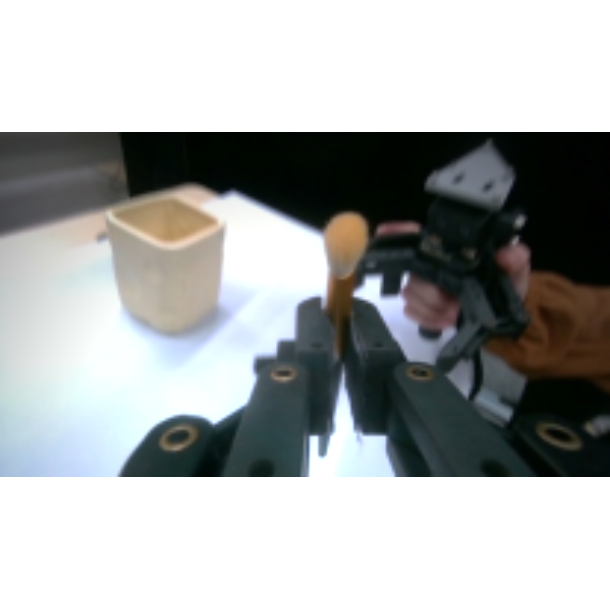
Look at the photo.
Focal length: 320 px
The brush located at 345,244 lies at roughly 75mm from the camera.
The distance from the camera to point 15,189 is 1597mm.
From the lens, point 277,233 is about 548mm away.
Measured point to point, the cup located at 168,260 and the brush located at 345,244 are 228mm apart.
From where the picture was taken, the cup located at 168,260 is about 264mm away.
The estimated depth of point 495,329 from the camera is 209mm.
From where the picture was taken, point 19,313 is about 302mm away.
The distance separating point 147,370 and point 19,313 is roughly 141mm.
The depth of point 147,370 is 291mm.
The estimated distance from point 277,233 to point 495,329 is 406mm.
